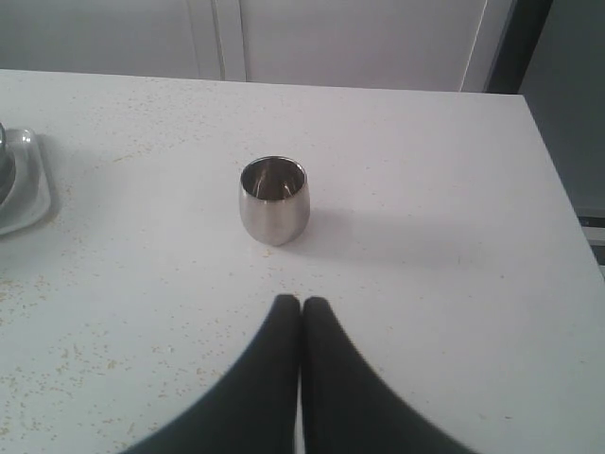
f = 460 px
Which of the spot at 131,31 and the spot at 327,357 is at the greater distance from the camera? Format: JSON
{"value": "spot at 131,31"}
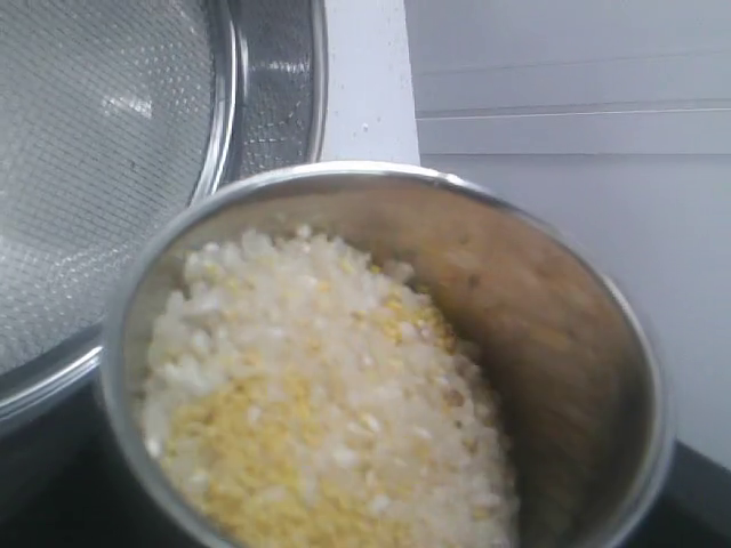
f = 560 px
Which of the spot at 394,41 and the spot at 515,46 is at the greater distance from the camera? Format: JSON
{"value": "spot at 515,46"}
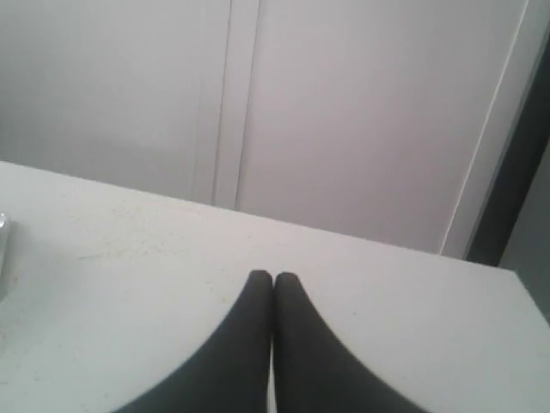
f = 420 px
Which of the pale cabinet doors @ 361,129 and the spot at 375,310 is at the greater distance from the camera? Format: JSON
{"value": "pale cabinet doors @ 361,129"}
